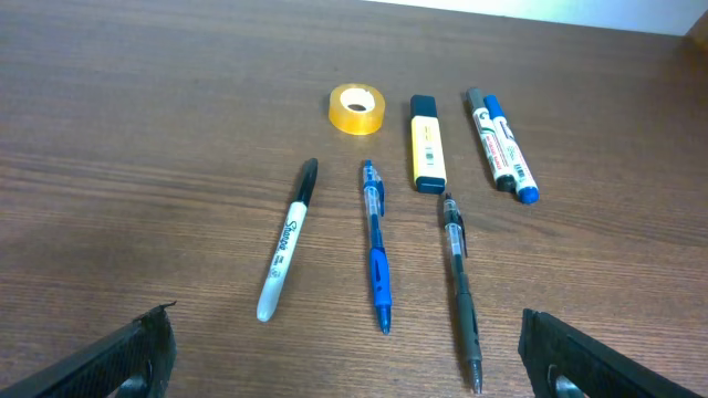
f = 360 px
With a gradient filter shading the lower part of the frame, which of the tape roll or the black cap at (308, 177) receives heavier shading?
the black cap

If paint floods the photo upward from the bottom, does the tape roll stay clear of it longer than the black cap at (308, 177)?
yes

